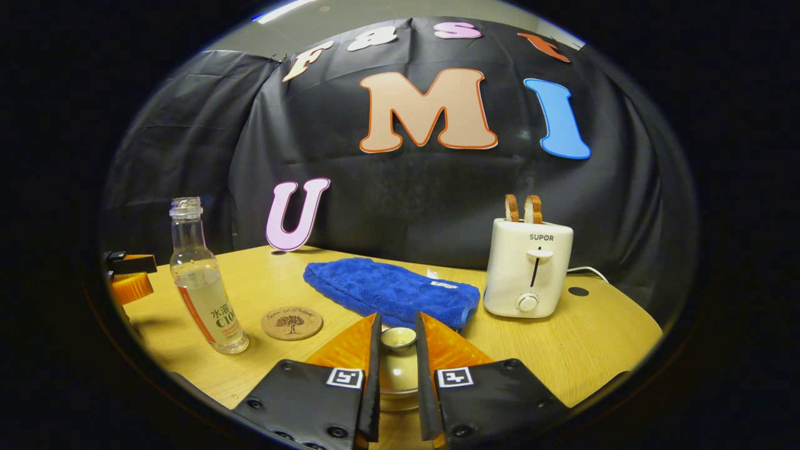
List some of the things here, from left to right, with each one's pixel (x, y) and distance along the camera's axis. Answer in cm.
pink letter U: [277, 237], 65.0 cm
round wooden coaster: [287, 323], 22.7 cm
blue towel: [365, 287], 33.1 cm
orange letter M: [455, 92], 43.0 cm
bread slice: [512, 211], 32.9 cm
white toaster: [528, 263], 24.5 cm
bread slice: [532, 205], 31.4 cm

